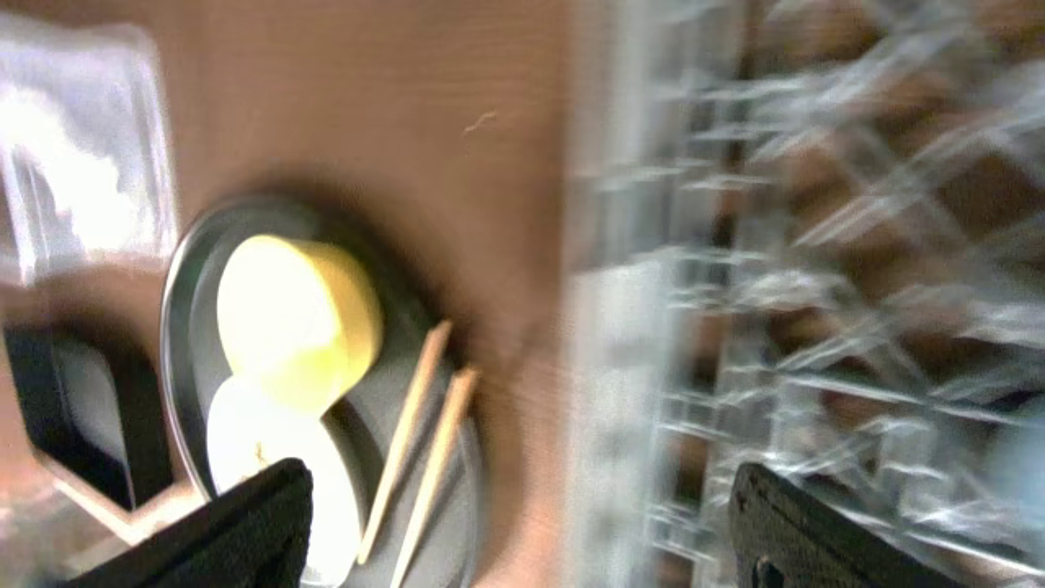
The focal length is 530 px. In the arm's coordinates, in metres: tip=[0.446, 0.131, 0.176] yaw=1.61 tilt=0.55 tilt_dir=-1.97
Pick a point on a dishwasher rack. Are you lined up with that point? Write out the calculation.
Dishwasher rack: at (807, 211)
Going straight down, the gripper lands at: (704, 301)
Error right in the image ≈ 0.038 m
Error up in the image ≈ 0.042 m
Image right, in the arm's axes = (cos(yaw), sin(yaw)) = (cos(1.61), sin(1.61)) = (-0.039, 0.999)
Image up, in the arm's axes = (-sin(yaw), cos(yaw)) = (-0.999, -0.039)
Move = error right · image right + error up · image up = 0.038 · (-0.039, 0.999) + 0.042 · (-0.999, -0.039) = (-0.043, 0.036) m
Goal = tip + move = (0.446, 0.131) + (-0.043, 0.036) = (0.403, 0.167) m
Length of the move = √((-0.043)² + 0.036²) = 0.056 m
Lined up (within 0.02 m)? 0.056 ≥ 0.02, so no
